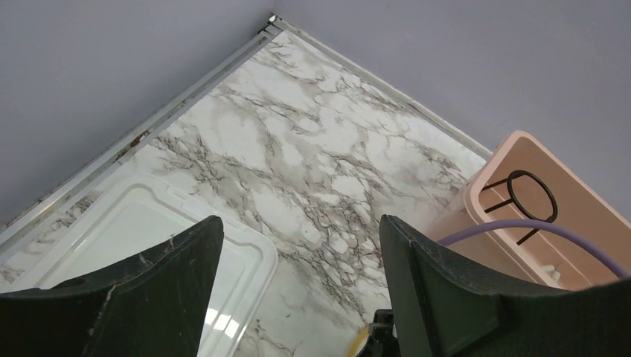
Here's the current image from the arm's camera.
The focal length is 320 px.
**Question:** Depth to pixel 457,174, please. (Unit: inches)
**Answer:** 23.5

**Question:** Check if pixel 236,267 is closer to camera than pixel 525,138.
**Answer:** Yep.

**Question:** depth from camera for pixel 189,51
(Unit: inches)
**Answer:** 19.3

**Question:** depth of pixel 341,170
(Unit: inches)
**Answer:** 20.1

